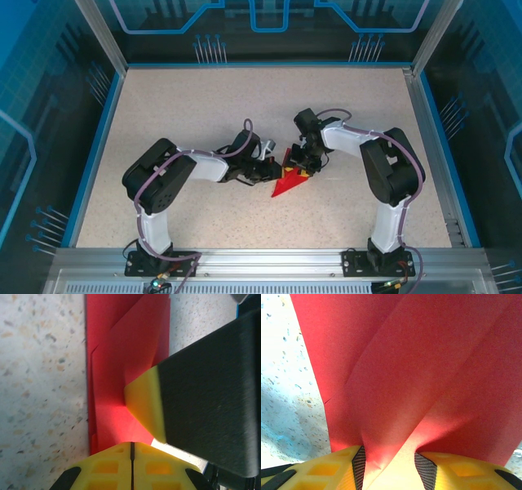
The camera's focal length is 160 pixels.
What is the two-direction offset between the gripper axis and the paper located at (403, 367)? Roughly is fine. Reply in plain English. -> To point right at the paper located at (403, 367), I need to shift 0 cm right and 5 cm up.
